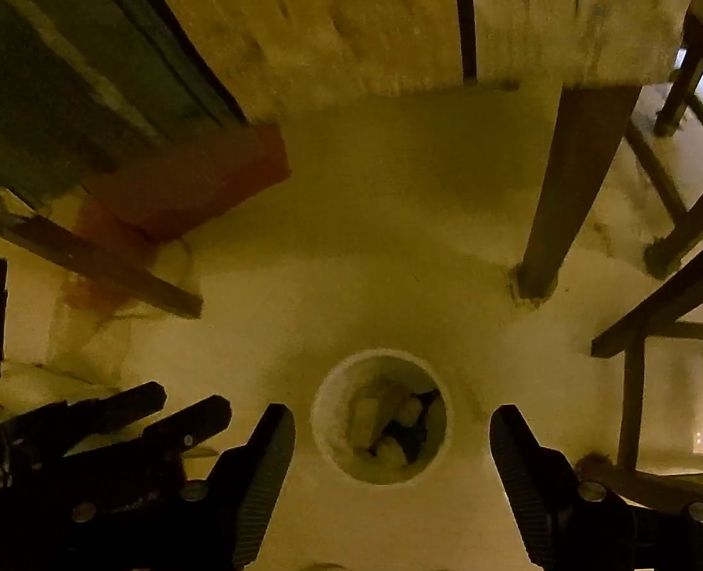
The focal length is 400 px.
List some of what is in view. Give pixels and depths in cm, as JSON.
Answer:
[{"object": "bin", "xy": [381, 417], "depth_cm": 54.9}]

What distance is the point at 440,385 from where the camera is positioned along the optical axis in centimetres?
44.8

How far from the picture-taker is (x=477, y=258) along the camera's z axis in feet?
2.150

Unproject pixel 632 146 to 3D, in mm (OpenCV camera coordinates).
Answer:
(492, -263, 544)

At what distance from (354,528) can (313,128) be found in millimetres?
817

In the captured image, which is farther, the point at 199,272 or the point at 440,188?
the point at 199,272

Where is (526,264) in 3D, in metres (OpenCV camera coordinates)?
(0.255, -0.034, 0.542)

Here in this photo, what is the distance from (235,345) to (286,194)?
0.326 metres

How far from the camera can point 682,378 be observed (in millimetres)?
485

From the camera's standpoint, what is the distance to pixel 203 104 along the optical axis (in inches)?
7.93

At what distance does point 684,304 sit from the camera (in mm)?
285

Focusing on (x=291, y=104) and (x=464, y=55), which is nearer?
(x=464, y=55)

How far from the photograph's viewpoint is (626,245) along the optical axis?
1.922 ft

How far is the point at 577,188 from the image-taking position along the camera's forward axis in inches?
12.39

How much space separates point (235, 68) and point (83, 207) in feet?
2.759

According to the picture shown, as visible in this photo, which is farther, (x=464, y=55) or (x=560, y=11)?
(x=464, y=55)

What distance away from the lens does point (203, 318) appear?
2.529ft

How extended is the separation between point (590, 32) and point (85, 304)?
1.008 metres
